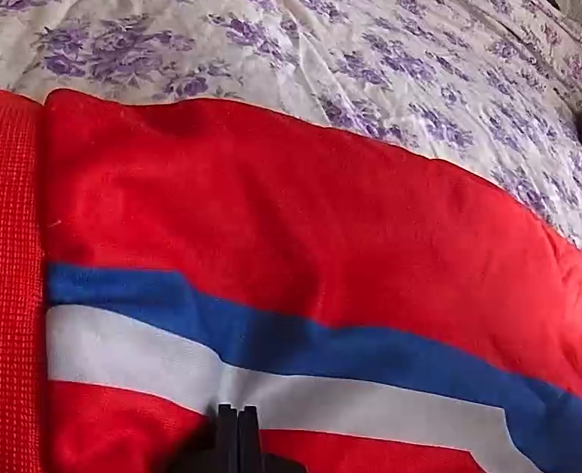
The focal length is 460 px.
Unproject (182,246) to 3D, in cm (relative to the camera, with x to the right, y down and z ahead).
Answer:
(-2.6, 0.2, 11.1)

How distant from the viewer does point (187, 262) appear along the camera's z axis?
0.366 feet

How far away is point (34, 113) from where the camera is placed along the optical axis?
0.099m

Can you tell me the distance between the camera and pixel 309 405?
124mm

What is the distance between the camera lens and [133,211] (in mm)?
101

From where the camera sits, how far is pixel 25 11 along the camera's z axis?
0.660 ft

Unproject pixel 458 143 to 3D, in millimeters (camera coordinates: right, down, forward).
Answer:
(127, -73, 332)

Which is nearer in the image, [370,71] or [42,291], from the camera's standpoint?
[42,291]

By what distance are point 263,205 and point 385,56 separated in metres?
0.302

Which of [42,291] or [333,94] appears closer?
[42,291]

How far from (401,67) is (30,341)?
37.4 cm

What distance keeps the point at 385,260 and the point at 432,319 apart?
0.028m

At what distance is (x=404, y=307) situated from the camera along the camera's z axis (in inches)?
6.11

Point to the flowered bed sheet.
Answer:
(157, 34)

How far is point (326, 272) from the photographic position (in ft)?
0.457

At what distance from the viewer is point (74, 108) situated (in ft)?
0.335

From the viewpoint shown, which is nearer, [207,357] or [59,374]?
[59,374]

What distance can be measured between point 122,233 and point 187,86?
126mm
